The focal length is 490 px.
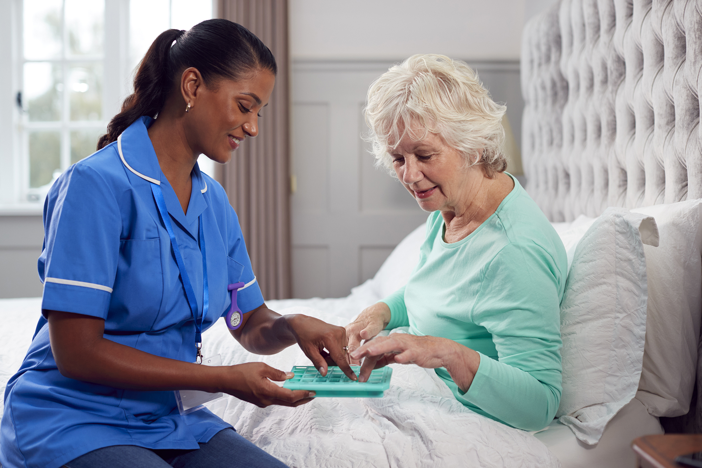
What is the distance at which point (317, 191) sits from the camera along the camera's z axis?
3.36m

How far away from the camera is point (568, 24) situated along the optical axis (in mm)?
2213

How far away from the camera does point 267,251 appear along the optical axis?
10.8 feet

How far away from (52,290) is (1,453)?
0.35 metres

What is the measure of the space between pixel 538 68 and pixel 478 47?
0.77 metres

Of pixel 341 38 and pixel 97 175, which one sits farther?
pixel 341 38

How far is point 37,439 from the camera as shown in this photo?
87 centimetres

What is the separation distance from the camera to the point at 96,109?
350 centimetres

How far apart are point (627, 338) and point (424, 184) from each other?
1.92 feet

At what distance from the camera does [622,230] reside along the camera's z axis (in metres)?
1.17

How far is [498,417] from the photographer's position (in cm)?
104

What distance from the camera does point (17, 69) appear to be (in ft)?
11.2

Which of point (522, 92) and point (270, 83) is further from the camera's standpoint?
point (522, 92)

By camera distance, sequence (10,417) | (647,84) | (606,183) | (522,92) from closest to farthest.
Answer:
(10,417), (647,84), (606,183), (522,92)

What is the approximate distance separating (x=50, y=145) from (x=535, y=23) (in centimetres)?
327

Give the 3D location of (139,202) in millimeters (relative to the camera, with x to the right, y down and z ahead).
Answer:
(-414, -61, 967)

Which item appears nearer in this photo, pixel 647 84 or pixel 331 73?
pixel 647 84

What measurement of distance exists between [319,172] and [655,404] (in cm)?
250

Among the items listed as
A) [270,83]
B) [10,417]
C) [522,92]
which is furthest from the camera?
[522,92]

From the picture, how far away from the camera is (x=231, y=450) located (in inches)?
38.6

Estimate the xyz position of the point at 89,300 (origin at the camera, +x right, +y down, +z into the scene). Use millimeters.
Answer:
(-462, 118, 872)

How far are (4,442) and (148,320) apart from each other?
0.33m

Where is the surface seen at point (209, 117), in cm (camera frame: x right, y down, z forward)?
(-30, -25, 105)
